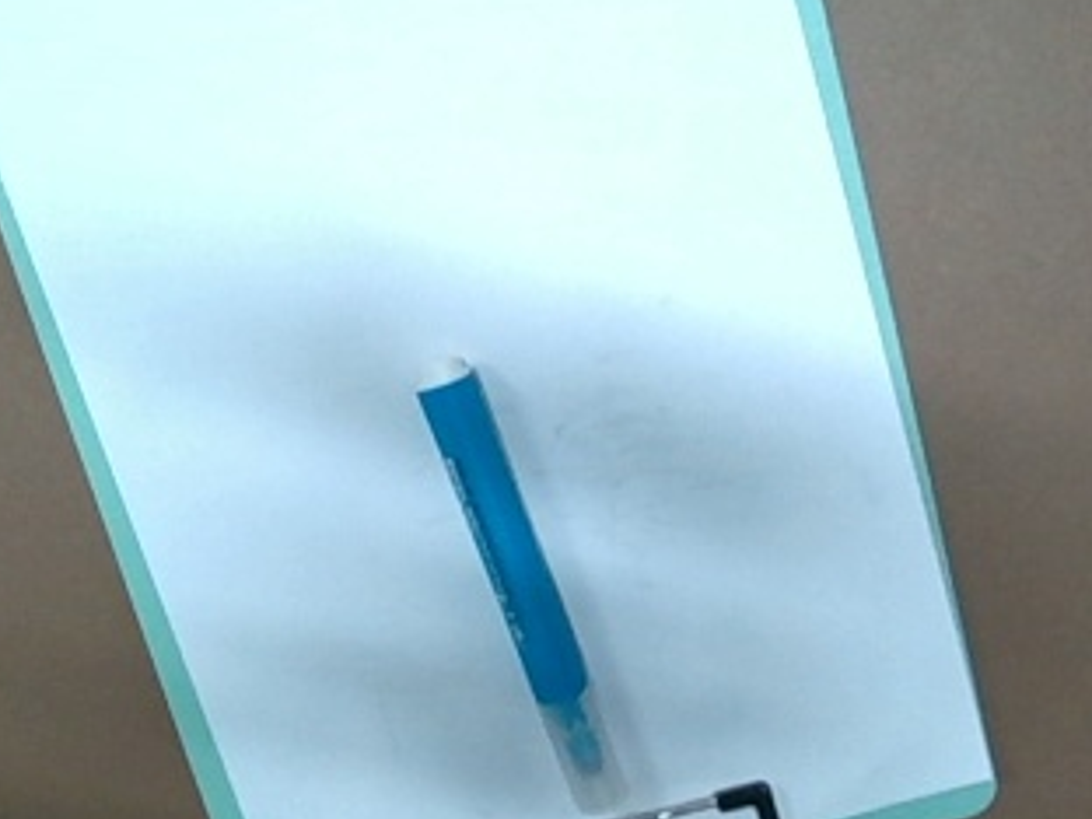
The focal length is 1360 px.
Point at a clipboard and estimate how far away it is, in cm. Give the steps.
Location: (369, 78)
Endpoints: (87, 473), (874, 233)
Apparent span = sqrt((874 - 87)^2 + (473 - 233)^2) = 823 px
Real span: about 22.3 cm
Depth = focal length * real span / apparent span = 1360 * 22.3 / 823 = 36.9 cm
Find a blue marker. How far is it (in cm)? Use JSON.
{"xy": [456, 400], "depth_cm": 35.2}
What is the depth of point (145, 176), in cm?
35.5
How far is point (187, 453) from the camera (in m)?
0.371
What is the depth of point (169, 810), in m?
0.397
